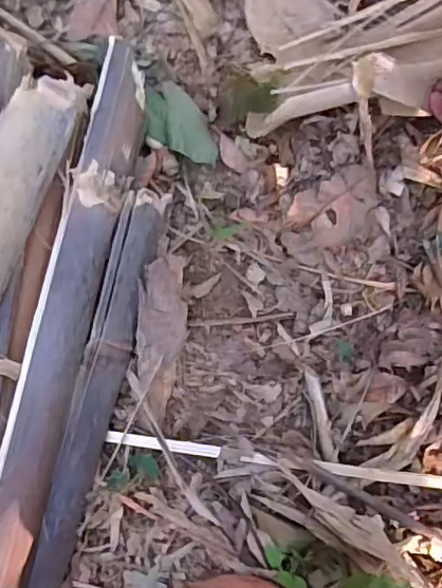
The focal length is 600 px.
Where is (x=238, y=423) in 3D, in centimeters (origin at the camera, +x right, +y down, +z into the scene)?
(1.7, 12.5, 55.9)

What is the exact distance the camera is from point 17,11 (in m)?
0.61

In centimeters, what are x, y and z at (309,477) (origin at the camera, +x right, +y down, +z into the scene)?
(8.2, 17.2, 53.5)

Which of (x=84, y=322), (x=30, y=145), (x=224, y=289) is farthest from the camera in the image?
(x=224, y=289)

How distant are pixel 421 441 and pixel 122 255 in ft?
1.08

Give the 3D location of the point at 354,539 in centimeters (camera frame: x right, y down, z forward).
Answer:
(11.9, 21.9, 50.2)

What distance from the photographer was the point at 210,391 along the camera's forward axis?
562mm

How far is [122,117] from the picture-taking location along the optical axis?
0.53m

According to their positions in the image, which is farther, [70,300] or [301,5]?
[301,5]

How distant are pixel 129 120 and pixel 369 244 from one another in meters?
0.25

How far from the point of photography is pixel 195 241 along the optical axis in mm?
583

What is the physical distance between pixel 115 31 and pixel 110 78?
12.0cm

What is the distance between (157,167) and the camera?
59.1 cm

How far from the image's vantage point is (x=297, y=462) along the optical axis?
52.7 cm

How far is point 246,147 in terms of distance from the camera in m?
0.60

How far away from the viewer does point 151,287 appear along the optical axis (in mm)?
537

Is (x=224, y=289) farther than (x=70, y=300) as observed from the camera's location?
Yes

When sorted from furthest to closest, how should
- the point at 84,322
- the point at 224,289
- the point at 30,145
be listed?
the point at 224,289 > the point at 84,322 > the point at 30,145

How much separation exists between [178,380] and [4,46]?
0.31 meters

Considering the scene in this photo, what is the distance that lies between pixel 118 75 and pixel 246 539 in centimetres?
42.6

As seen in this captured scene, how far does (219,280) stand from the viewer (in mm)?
577

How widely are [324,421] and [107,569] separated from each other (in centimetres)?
25.1

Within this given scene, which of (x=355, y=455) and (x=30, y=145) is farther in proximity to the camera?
(x=355, y=455)
